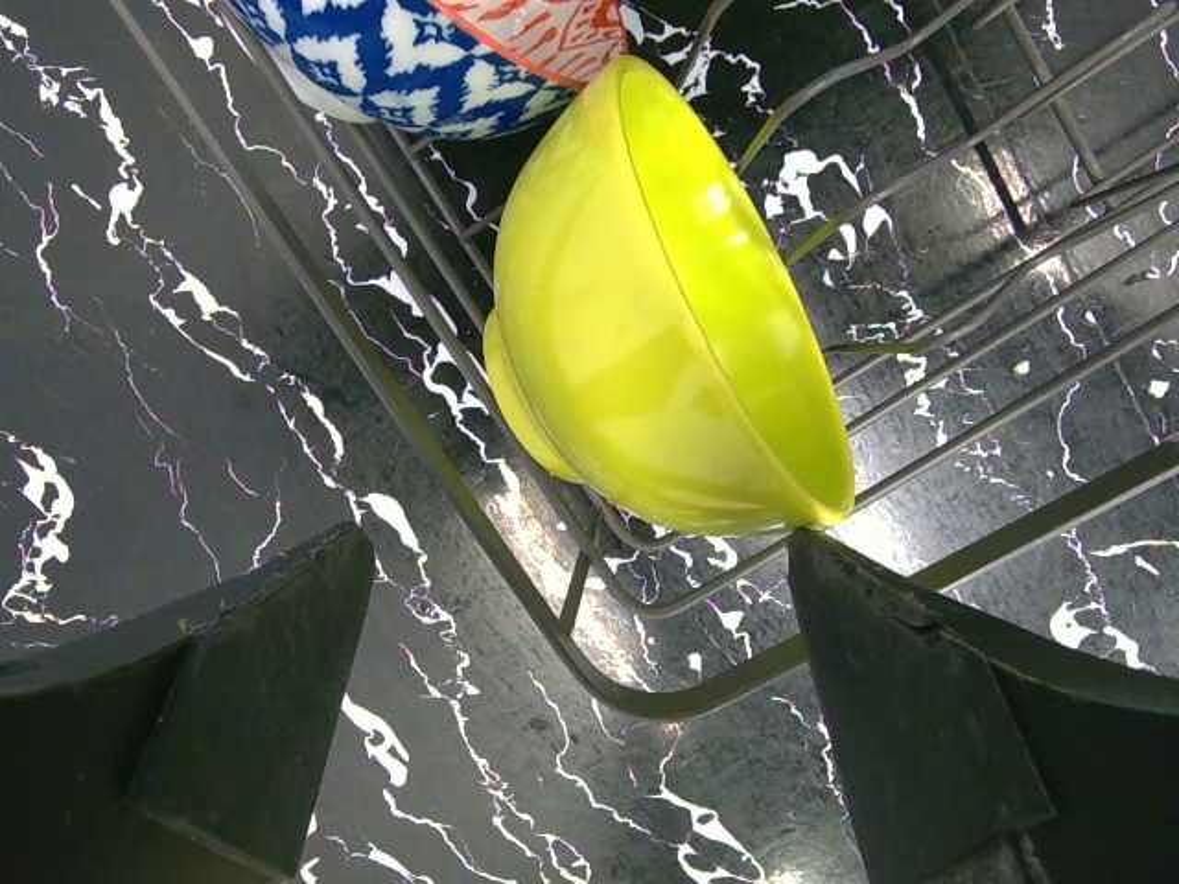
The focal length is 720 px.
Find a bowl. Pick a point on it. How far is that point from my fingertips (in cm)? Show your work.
Where the fingertips would meet: pixel (582, 542), depth ≈ 14.9 cm
Bowl: pixel (656, 369), depth ≈ 12.0 cm
Ahead = object depth - fingertip depth = 12.0 - 14.9 = -2.9 cm
Right of the fingertips ≈ 1.3 cm
Down from the fingertips ≈ -3.3 cm
Straight-line distance = √(ahead² + right² + down²) = √((-2.9)² + 1.3² + (-3.3)²) = 4.6 cm
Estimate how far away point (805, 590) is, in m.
0.138
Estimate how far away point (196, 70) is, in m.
0.233
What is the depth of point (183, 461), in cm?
25.5
